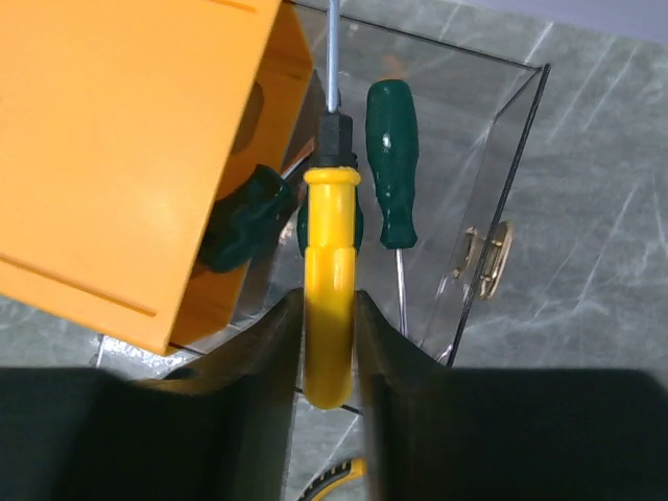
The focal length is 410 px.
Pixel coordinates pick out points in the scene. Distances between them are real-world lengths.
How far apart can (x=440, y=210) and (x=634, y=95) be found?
160 millimetres

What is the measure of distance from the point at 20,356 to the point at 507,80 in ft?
1.45

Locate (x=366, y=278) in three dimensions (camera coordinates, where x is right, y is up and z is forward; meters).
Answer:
(0.018, -0.022, 0.307)

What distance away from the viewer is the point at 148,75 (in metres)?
0.17

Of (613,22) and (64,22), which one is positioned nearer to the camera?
(64,22)

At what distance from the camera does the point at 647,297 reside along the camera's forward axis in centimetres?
28.7

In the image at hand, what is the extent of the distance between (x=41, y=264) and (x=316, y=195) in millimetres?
130

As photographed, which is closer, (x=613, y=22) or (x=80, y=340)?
(x=613, y=22)

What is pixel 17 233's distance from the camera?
0.18 m

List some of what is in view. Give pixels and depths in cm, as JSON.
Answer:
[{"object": "yellow-handled screwdriver", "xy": [332, 283], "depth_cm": 13.2}]

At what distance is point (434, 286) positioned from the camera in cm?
30.2

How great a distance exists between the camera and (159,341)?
167 millimetres

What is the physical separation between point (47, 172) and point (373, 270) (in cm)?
20.5

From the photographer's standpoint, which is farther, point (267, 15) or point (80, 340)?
point (80, 340)

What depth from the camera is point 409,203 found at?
0.689ft

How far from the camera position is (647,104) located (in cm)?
29.1

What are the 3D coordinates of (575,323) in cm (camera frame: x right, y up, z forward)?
(16.7, -5.3, 29.1)

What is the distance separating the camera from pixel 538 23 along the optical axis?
0.986ft
